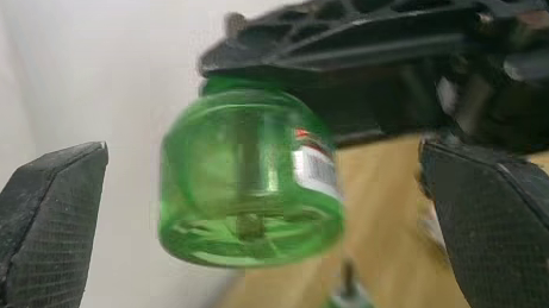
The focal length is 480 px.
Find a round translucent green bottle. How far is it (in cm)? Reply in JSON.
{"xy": [248, 183], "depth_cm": 9.5}
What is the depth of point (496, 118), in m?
0.121
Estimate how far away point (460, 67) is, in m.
0.124
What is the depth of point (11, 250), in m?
0.062
